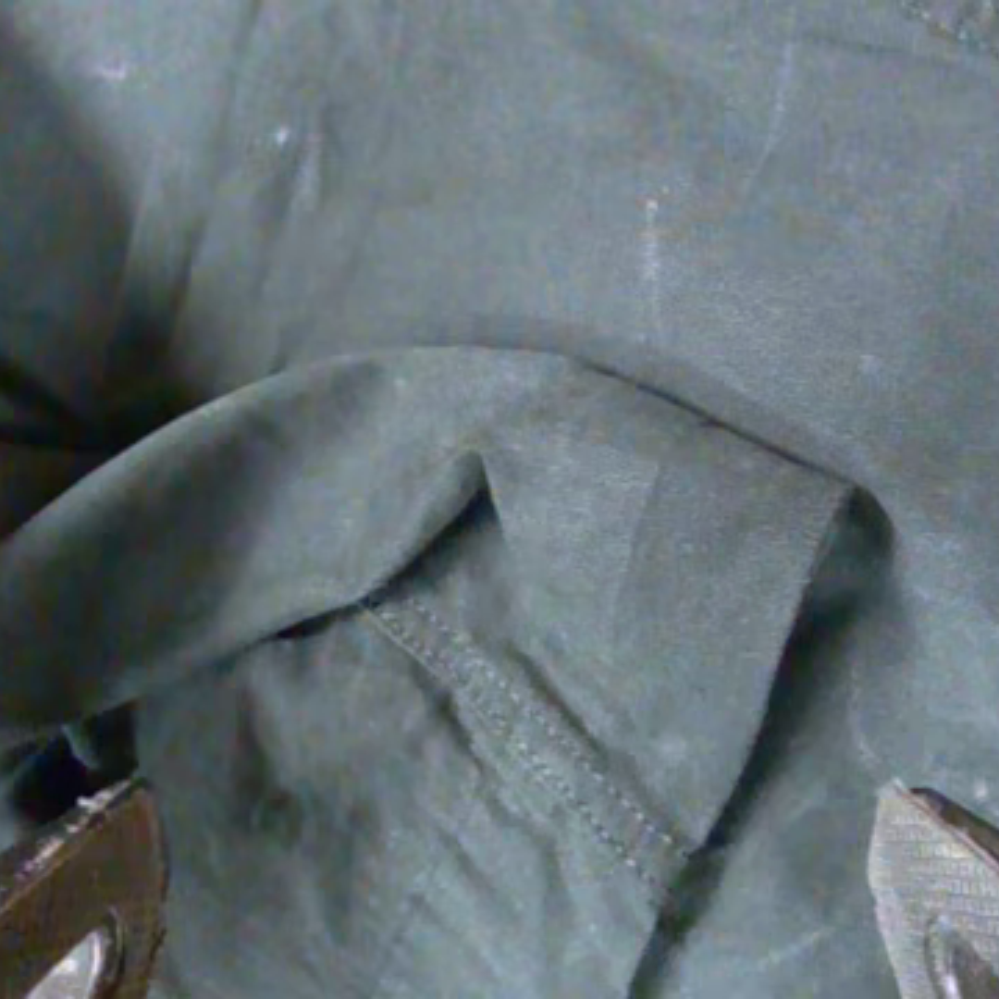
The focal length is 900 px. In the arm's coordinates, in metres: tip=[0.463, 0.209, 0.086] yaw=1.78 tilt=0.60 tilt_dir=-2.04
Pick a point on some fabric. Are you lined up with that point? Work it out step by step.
Fabric: at (808, 351)
Going straight down, the gripper lands at: (694, 700)
Offset right in the picture ≈ 0.008 m
Offset up in the picture ≈ 0.059 m
Picture right, in the arm's axes = (cos(yaw), sin(yaw)) = (cos(1.78), sin(1.78)) = (-0.208, 0.978)
Picture up, in the arm's axes = (-sin(yaw), cos(yaw)) = (-0.978, -0.208)
Move = offset right × picture right + offset up × picture up = 0.008 × (-0.208, 0.978) + 0.059 × (-0.978, -0.208) = (-0.059, -0.004) m
Target = tip + move = (0.463, 0.209) + (-0.059, -0.004) = (0.404, 0.205) m
Distance to move = √((-0.059)² + (-0.004)²) = 0.059 m
Lined up (within 0.02 m)? 0.059 ≥ 0.02, so no
